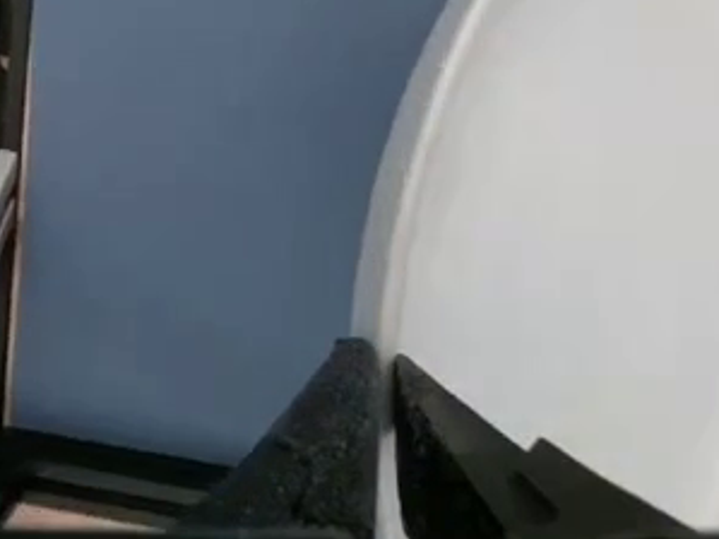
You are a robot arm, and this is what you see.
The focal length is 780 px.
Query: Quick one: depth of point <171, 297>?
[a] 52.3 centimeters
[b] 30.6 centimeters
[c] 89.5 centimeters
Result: [b] 30.6 centimeters
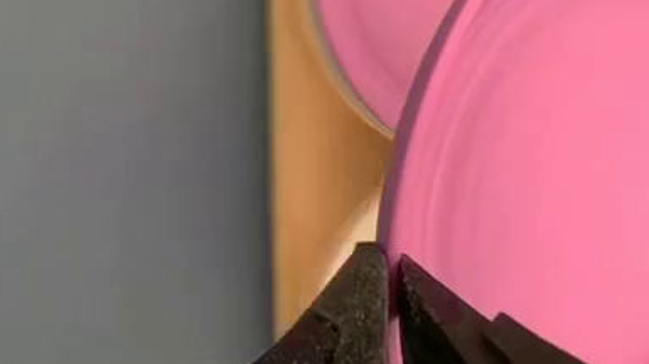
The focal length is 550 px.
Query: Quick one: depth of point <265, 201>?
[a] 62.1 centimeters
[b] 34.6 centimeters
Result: [b] 34.6 centimeters
